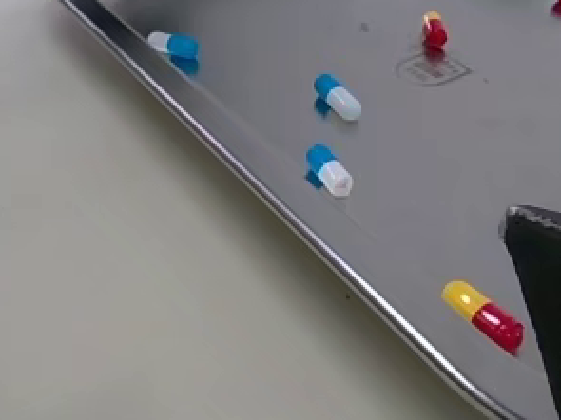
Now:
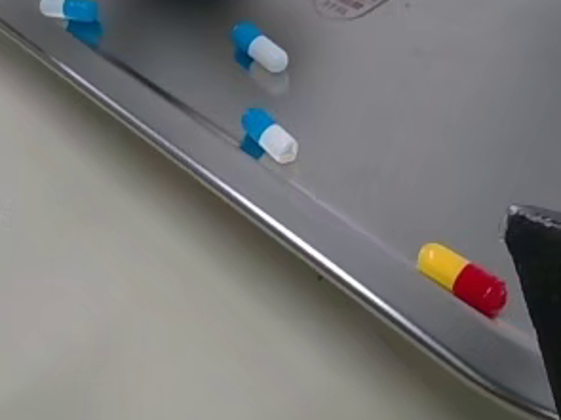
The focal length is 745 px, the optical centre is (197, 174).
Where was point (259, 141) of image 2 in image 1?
[318, 174]
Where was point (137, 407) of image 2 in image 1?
[158, 377]
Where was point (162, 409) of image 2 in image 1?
[180, 383]
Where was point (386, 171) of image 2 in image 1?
[433, 217]
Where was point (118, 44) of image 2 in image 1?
[210, 79]
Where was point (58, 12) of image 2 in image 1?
[162, 46]
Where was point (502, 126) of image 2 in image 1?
[556, 195]
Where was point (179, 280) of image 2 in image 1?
[220, 279]
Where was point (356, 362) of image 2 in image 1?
[367, 374]
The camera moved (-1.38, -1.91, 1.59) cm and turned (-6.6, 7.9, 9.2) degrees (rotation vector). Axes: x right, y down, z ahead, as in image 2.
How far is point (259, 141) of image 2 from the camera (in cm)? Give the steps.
In image 1: (318, 174)
Lens distortion: small
Corrected for the turn = (318, 174) rotated by (6.6, -7.9, -9.2) degrees = (207, 77)
Shift in y = 77 - 141 = -64 px
Pixels from centre = 77 - 174 = -97 px
Depth = (focal length * move down - pixels from centre * move ahead) / shift = (745 * (-1.91) - (-97) * 1.59) / (-64) = (-1422.95 - (-154.23)) / (-64) = -1268.72 / (-64) = 19.8 cm
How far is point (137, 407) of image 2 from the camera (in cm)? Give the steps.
In image 1: (158, 377)
Lens distortion: small
Corrected for the turn = (158, 377) rotated by (6.6, -7.9, -9.2) degrees = (82, 301)
Shift in y = 301 - 407 = -106 px
Pixels from centre = 301 - 174 = 127 px
Depth = (focal length * move down - pixels from centre * move ahead) / shift = (745 * (-1.91) - 127 * 1.59) / (-106) = (-1422.95 - 201.93) / (-106) = -1624.88 / (-106) = 15.3 cm
